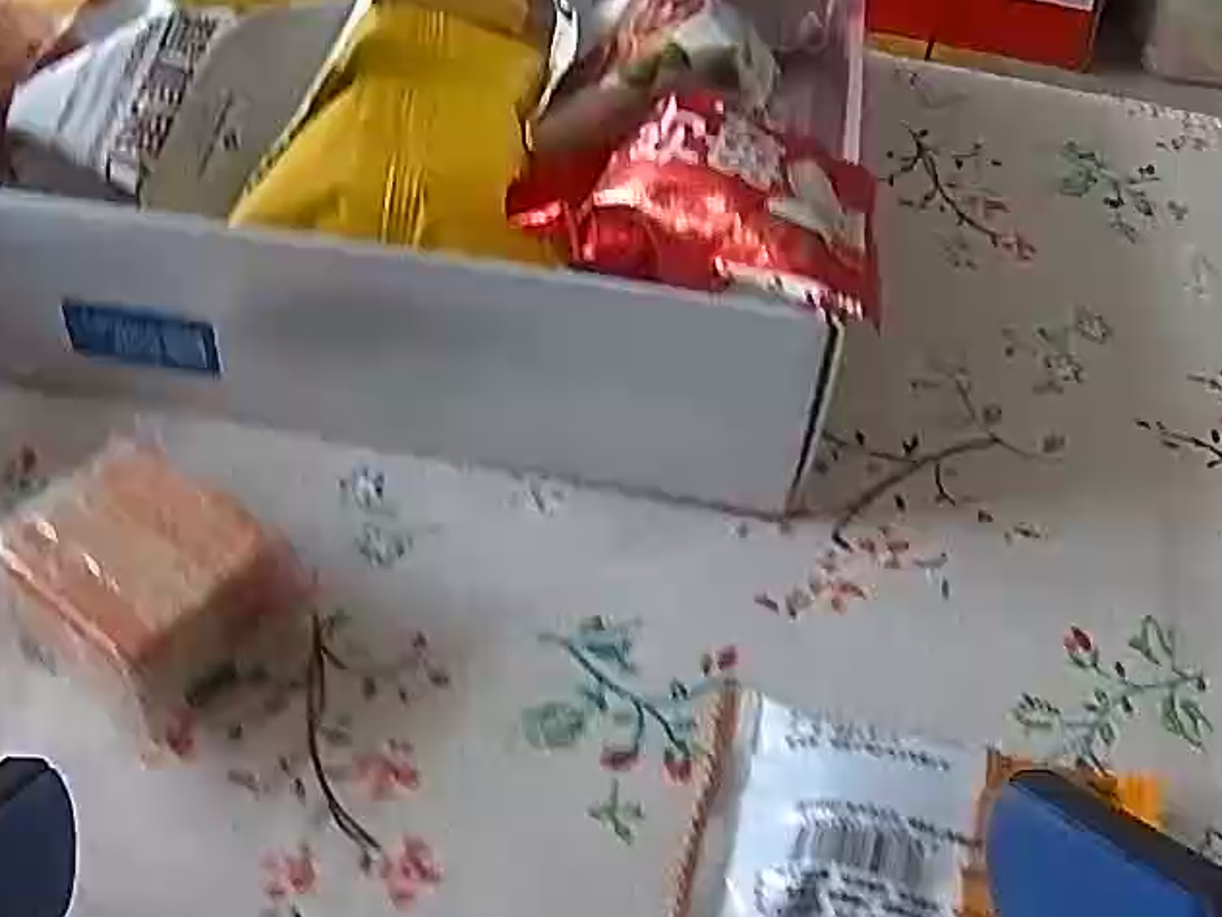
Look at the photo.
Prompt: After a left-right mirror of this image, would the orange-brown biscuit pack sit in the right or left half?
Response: right

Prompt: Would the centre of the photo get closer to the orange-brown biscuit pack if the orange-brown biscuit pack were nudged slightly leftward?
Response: no

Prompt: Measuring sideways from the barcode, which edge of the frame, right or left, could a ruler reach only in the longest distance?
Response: left

